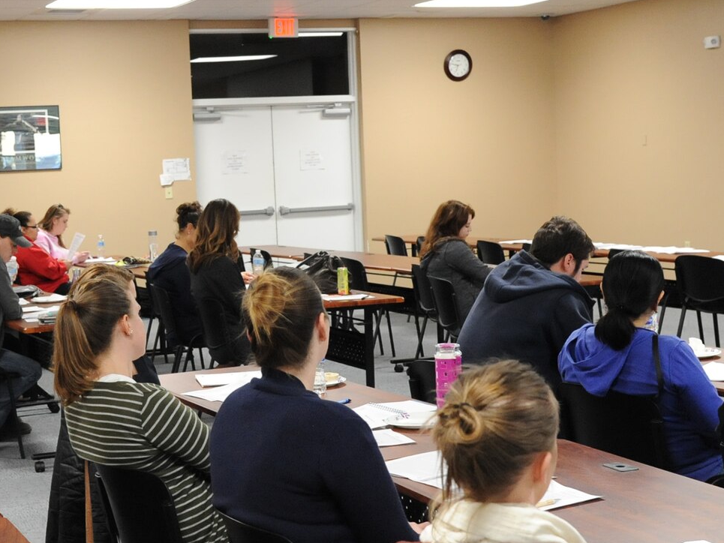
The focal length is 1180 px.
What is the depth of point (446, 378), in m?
4.004
